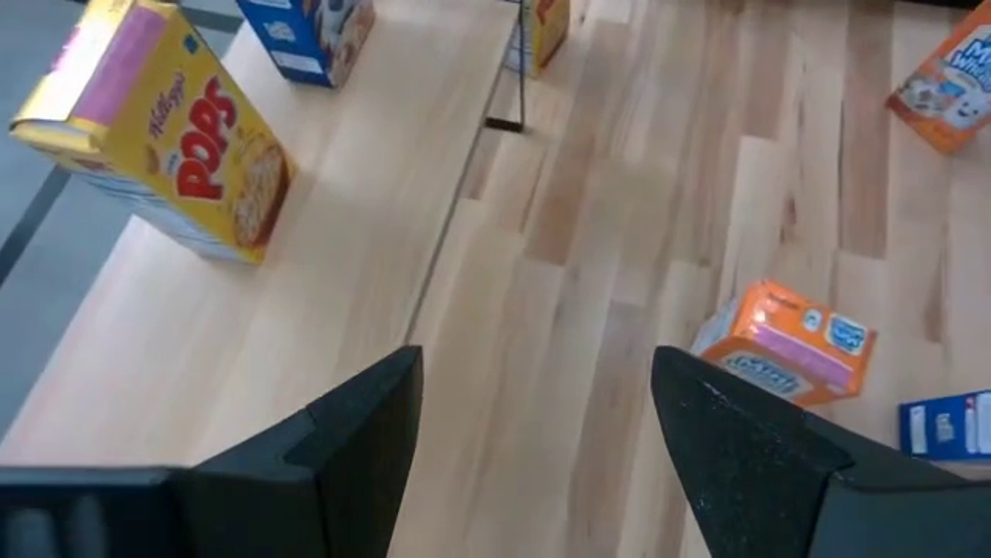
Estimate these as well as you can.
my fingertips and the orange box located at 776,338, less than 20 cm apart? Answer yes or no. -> no
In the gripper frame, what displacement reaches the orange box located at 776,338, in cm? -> right 15.1 cm / down 7.4 cm / forward 16.6 cm
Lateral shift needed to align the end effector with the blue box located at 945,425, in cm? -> right 29.0 cm
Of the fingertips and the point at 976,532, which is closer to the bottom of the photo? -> the point at 976,532
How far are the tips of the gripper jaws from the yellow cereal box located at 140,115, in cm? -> approx. 20.0 cm
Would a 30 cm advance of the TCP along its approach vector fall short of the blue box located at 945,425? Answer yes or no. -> no
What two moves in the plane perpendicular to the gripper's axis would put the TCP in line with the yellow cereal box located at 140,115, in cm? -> left 15.6 cm / up 5.1 cm
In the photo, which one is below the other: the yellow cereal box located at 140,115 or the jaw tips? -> the jaw tips
